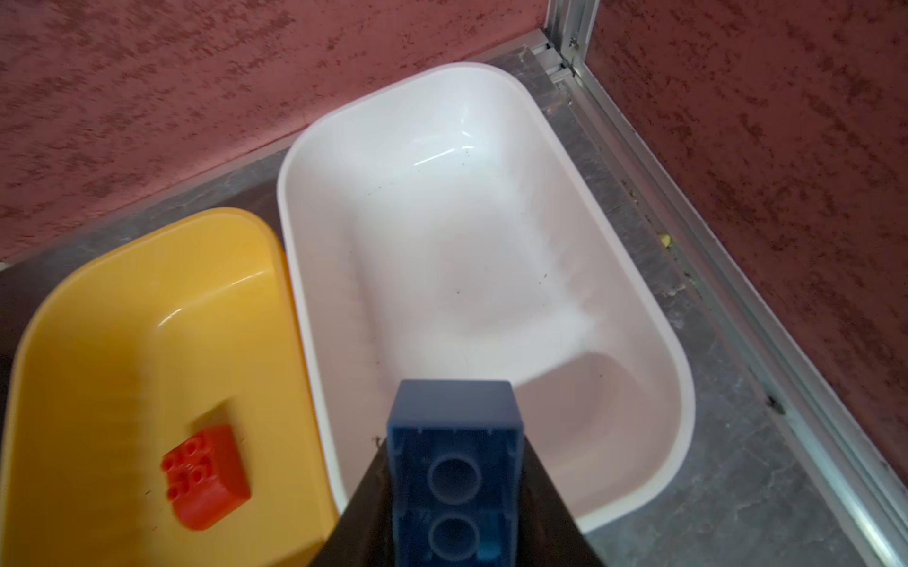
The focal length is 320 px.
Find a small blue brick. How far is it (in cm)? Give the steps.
Pixel: (455, 424)
Opposite edges: (390, 473), (520, 473)
Apparent span = 520 - 390 = 130 px
Physical span ≈ 3.0 cm
Depth = focal length × physical span / apparent span = 320 × 3.0 / 130 = 7.4 cm
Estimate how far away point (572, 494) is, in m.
0.142
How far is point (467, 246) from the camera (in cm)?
23.5
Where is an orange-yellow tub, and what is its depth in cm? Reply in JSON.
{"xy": [159, 347], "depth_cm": 23.9}
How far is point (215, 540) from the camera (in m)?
0.196
